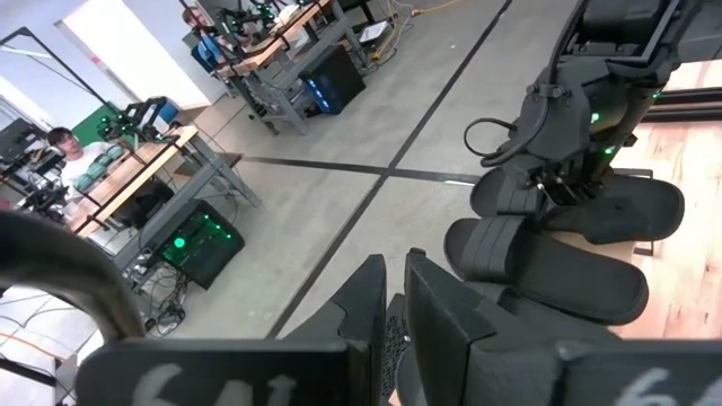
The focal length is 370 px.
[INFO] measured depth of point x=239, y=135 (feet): 15
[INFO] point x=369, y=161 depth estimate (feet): 9
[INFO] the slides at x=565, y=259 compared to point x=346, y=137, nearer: slides at x=565, y=259
